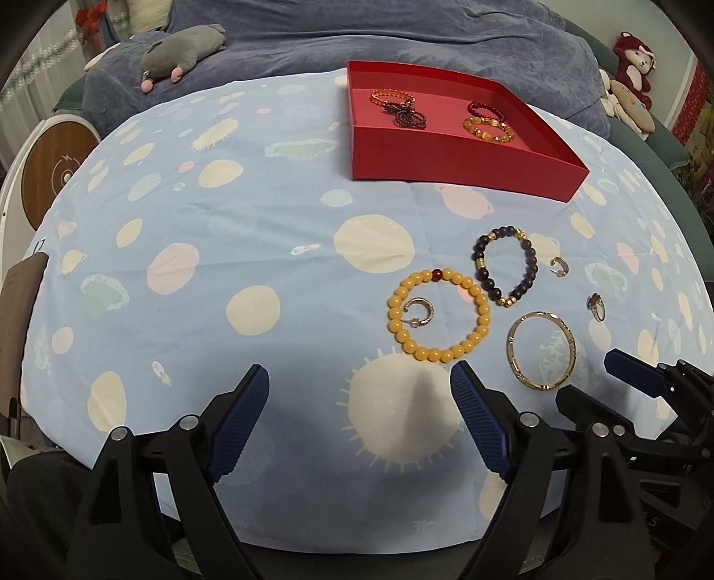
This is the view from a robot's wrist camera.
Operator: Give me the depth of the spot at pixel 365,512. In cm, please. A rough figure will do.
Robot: 10 centimetres.
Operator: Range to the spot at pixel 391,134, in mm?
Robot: 175 millimetres.
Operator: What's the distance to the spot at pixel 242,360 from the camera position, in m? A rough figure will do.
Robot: 0.14 metres.
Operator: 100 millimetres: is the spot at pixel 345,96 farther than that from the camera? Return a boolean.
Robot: True
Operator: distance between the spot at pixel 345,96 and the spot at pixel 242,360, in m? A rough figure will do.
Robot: 0.35 metres.
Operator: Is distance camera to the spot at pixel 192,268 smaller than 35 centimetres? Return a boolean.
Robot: True
